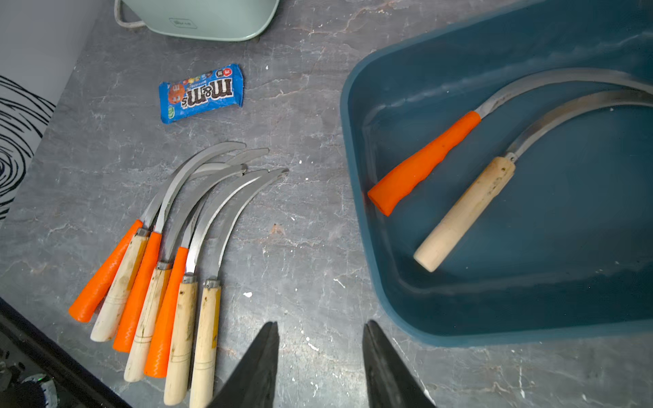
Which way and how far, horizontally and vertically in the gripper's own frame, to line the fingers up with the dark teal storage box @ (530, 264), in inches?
right: 8.1 inches; down: 2.5 inches
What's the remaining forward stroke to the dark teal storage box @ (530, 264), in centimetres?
11.5 centimetres
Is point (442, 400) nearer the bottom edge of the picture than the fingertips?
yes
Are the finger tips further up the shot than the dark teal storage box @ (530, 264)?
no
